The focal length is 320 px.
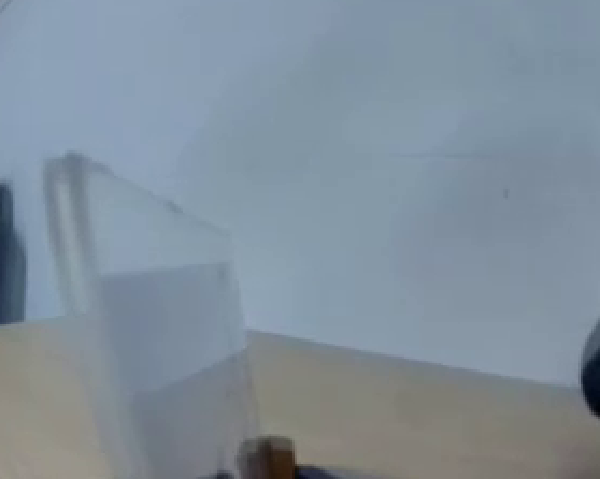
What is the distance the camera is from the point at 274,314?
1.719 feet

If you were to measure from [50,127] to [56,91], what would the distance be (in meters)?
0.12

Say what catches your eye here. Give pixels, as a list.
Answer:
- clear upright plate (162, 389)

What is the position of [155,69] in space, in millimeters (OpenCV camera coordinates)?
(-300, -393, 662)

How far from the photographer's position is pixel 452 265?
0.45 meters

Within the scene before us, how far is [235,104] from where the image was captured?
1.921 ft

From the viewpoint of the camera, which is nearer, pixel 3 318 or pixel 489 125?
pixel 489 125

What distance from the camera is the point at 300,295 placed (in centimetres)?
51.4

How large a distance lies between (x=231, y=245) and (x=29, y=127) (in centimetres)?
89.5

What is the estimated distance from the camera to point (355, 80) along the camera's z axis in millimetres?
518

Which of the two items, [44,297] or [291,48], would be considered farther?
[44,297]

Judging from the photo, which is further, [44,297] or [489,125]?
[44,297]

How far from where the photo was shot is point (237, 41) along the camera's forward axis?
1.959ft

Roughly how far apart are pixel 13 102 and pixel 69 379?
1.23 meters

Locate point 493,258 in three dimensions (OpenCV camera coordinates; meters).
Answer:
(0.265, 0.018, 0.433)

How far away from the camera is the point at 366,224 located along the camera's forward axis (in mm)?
493

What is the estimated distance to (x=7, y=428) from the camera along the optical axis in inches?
5.87

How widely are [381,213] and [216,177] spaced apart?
0.30 meters
